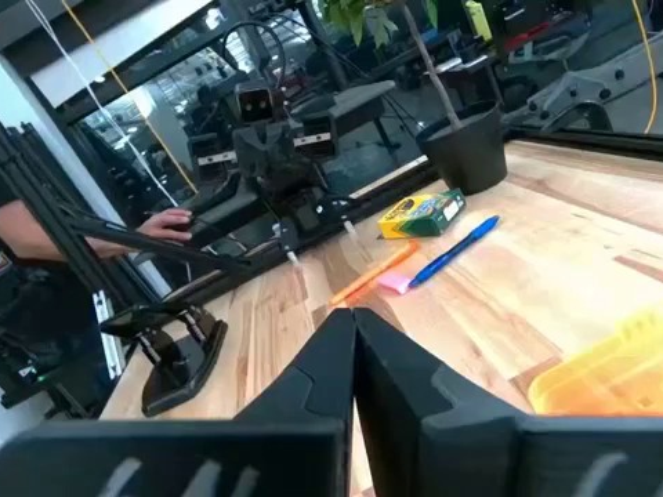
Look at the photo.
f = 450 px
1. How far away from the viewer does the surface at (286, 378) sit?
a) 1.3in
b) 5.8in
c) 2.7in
c
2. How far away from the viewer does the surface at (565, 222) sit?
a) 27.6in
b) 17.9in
b
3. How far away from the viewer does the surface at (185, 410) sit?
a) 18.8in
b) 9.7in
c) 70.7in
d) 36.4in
a
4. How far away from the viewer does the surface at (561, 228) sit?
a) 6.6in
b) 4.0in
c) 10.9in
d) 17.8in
d
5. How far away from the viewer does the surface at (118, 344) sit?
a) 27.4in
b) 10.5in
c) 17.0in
a
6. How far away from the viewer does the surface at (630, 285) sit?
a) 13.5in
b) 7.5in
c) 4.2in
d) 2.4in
a
